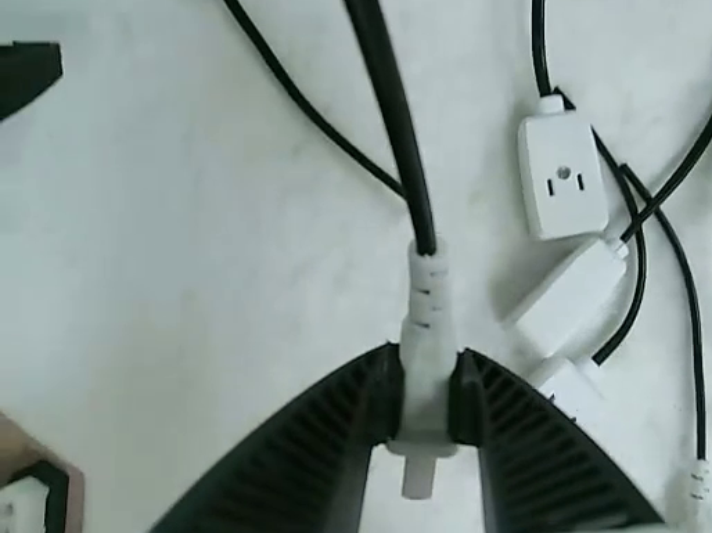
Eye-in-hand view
gripper opening for the white plug seen at <564, 198> ... 1.2 inches.
the white plug seen at <564, 198> length ... 2.3 inches.
